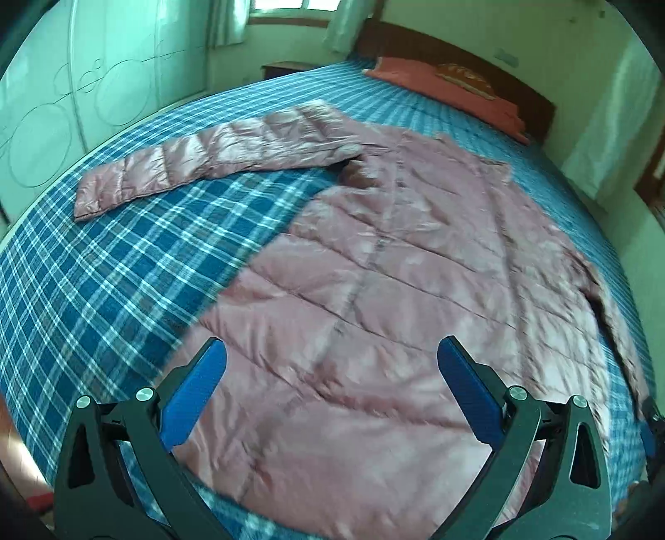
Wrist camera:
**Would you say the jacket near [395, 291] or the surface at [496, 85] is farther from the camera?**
surface at [496, 85]

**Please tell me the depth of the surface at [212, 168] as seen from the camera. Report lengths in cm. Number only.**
24.7

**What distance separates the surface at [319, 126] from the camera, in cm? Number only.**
32.0

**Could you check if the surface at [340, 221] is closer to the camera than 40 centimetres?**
yes

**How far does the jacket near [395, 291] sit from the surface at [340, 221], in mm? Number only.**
81

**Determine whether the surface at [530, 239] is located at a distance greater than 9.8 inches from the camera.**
yes

